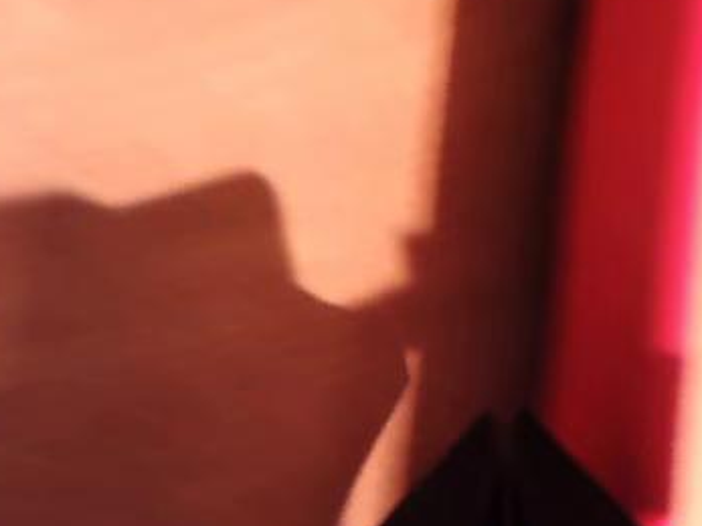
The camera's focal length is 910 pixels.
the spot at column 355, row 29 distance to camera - 16.1cm
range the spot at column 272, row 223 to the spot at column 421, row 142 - 3.5cm
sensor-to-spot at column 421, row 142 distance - 16.9cm
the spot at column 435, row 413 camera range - 17.2cm
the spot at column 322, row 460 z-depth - 15.9cm
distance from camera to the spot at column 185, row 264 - 14.5cm
